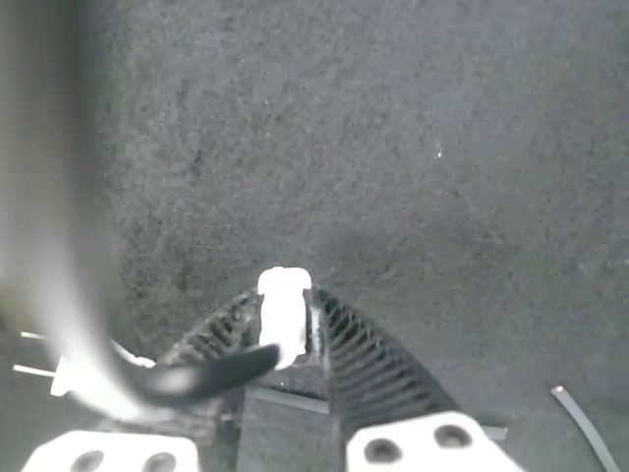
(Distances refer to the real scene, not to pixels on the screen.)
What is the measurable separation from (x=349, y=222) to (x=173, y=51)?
0.080 m

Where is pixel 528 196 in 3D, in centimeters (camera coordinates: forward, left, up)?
(15.7, -7.7, 1.2)

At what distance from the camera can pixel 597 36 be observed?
0.477ft

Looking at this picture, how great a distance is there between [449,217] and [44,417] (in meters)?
0.169

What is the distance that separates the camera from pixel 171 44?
14.1 centimetres

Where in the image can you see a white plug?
(283, 319)

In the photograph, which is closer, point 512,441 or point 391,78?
point 391,78

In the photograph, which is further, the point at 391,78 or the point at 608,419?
the point at 608,419

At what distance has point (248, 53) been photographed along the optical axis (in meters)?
0.143

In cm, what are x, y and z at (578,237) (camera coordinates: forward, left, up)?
(16.1, -9.7, -0.3)

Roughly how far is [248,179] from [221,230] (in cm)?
2.0

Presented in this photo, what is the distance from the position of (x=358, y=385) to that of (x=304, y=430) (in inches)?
3.80

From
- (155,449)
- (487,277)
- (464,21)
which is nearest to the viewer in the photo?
(155,449)

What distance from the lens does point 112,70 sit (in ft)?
0.467

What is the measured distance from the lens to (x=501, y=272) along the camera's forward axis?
163mm

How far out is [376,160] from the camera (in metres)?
0.152

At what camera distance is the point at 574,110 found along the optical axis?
15.1cm

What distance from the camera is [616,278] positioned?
166 millimetres
